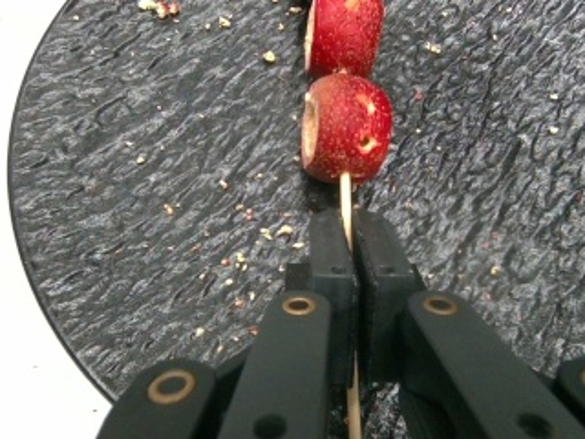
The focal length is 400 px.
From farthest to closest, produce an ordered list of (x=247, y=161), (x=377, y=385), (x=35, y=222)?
(x=247, y=161)
(x=35, y=222)
(x=377, y=385)

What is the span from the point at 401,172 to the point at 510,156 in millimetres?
37

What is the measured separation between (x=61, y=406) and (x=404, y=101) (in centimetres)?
13.9

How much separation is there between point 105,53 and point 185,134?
0.122 feet

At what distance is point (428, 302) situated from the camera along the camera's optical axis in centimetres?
7.1

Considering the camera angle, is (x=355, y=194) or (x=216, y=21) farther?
(x=216, y=21)

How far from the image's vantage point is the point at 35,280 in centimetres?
9.7

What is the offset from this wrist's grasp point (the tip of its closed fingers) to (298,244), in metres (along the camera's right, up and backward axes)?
(-0.011, 0.000, -0.001)

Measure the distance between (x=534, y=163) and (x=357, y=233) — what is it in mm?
75

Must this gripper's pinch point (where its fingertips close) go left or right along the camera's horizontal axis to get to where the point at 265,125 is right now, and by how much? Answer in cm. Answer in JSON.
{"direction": "left", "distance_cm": 2.2}

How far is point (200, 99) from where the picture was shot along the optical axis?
130mm

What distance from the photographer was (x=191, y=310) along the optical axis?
0.337 feet

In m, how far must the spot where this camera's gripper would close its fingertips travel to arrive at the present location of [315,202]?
0.015

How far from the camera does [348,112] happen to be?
9.4 cm

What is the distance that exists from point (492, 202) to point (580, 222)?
0.085ft

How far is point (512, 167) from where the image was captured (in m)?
0.126

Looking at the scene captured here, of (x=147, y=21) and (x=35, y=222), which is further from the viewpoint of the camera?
(x=147, y=21)

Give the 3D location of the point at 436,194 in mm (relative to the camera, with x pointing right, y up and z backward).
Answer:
(45, 8, -123)

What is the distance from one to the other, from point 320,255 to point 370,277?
1.2cm

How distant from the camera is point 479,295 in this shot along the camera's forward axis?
0.110 metres

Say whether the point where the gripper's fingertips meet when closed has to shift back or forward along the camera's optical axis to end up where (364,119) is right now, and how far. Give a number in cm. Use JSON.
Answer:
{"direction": "back", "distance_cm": 2.0}

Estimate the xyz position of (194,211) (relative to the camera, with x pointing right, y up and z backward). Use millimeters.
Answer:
(-28, 2, -116)

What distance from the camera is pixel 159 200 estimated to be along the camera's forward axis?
116 mm

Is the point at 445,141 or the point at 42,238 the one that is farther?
the point at 445,141

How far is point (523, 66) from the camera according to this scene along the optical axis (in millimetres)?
138

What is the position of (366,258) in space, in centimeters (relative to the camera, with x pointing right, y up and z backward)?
(1.6, -0.8, -8.3)

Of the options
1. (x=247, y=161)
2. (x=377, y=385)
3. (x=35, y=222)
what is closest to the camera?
(x=377, y=385)
